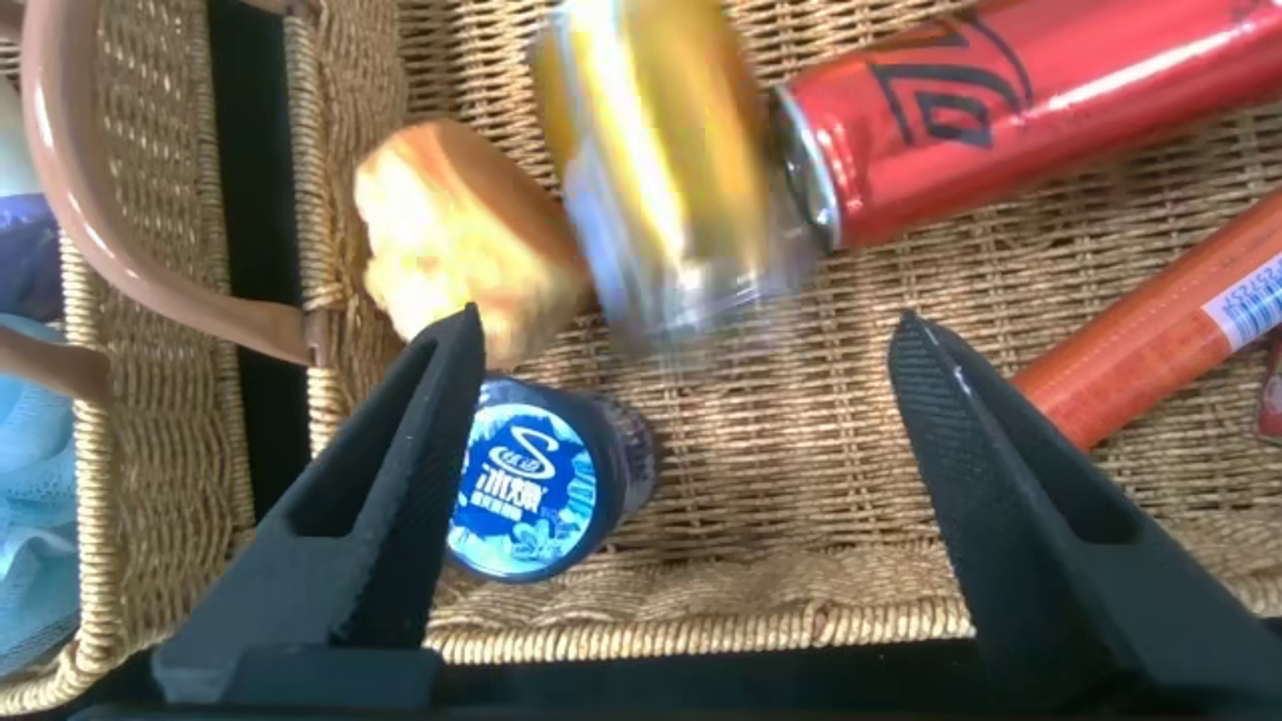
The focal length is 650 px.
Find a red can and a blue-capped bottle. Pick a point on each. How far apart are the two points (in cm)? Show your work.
Red can: pixel (1026, 87), depth ≈ 17.3 cm
Blue-capped bottle: pixel (557, 461), depth ≈ 15.6 cm
Difference across the image ≈ 15.7 cm
Depth difference = 17.3 − 15.6 = 1.7 cm
Straight-line distance = √(difference across the image² + depth difference²) = √(15.7² + 1.7²) = 15.8 cm
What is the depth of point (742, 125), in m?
0.183
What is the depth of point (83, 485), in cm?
19.3
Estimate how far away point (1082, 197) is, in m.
0.221
